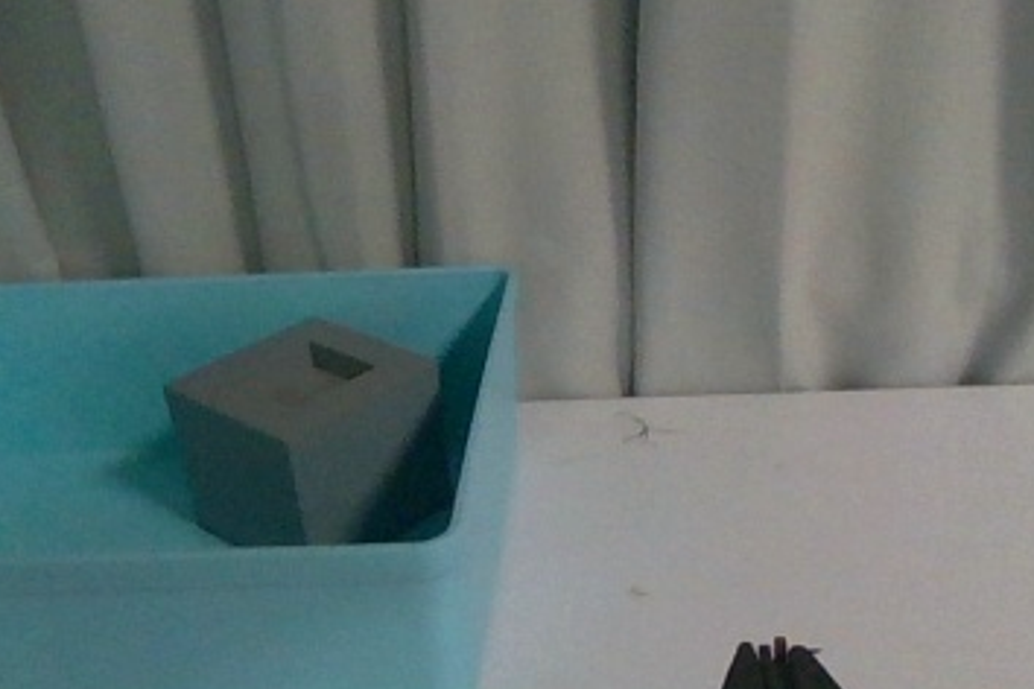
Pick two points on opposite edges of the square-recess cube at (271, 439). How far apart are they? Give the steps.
Real size ≈ 11.9 cm
Opposite edges: (182, 450), (437, 420)
Size in pixels = √((437 − 182)² + (450 − 420)²) = 257 px
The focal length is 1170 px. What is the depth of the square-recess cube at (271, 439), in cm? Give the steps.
Depth = focal length × real size ÷ size in pixels = 1170 × 11.9 ÷ 257 = 54.2 cm
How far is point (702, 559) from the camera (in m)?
0.551
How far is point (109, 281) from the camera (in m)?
0.600
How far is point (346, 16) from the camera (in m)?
0.557
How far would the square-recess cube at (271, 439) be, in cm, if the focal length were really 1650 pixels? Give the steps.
Depth = focal length × real size ÷ size in pixels = 1650 × 11.9 ÷ 257 = 76.4 cm
